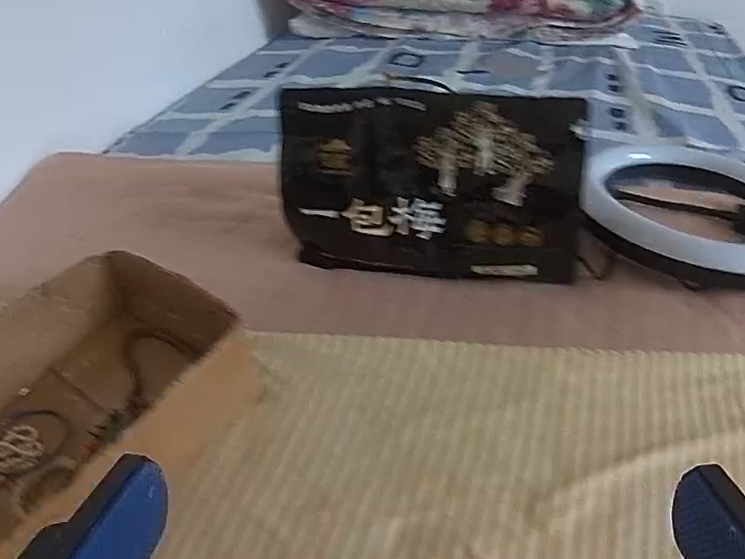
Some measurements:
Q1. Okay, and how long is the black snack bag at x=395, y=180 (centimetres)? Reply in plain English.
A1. Physically, the black snack bag at x=395, y=180 is about 22.8 centimetres in length.

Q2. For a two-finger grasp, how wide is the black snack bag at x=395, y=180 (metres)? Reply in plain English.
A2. From the image, the width of the black snack bag at x=395, y=180 is estimated at 0.142 metres.

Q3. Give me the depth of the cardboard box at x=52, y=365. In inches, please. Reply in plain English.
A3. The distance from the camera to the cardboard box at x=52, y=365 is 15.8 inches.

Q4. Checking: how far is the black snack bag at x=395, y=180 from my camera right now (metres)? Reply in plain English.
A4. The black snack bag at x=395, y=180 appears at a camera distance of 0.459 metres.

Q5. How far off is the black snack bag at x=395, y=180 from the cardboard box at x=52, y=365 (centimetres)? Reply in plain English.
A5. The Euclidean distance from the cardboard box at x=52, y=365 to the black snack bag at x=395, y=180 measures 30.0 centimetres.

